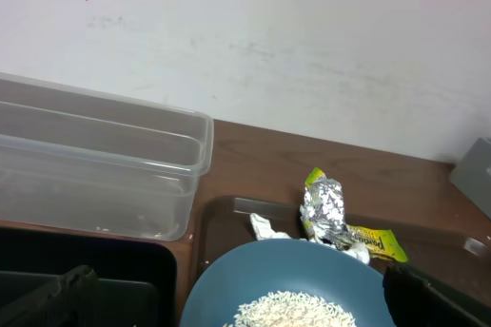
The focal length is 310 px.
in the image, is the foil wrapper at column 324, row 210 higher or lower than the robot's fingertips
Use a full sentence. The foil wrapper at column 324, row 210 is higher in the image.
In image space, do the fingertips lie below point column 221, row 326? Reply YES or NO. NO.
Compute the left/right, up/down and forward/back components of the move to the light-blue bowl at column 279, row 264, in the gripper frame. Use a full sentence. In the end effector's own frame, reaching the light-blue bowl at column 279, row 264 takes a move of 3.6 centimetres right, 13.2 centimetres down and 15.0 centimetres forward.
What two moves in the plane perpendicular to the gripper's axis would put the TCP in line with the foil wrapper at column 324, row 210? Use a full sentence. To center the foil wrapper at column 324, row 210 on the tool axis, the gripper moves 9.8 centimetres right and 12.9 centimetres down.
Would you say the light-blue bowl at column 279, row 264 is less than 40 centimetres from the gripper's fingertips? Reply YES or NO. YES
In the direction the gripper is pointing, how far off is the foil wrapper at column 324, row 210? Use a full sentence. The approach depth from the fingertips to the foil wrapper at column 324, row 210 is about 23.6 centimetres.
